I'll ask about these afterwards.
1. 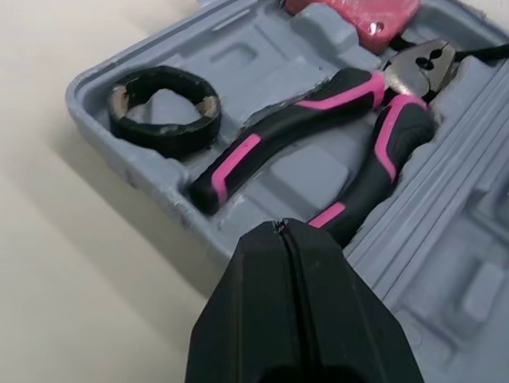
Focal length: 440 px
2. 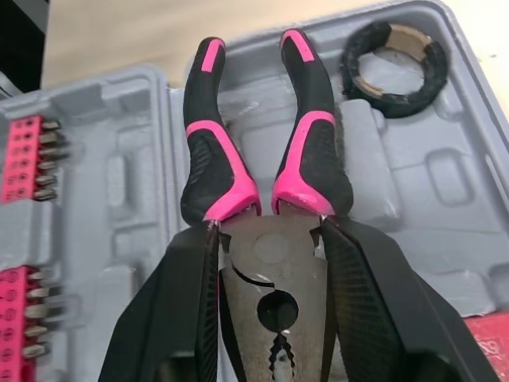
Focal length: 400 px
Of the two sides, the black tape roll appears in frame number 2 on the right.
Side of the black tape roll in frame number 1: left.
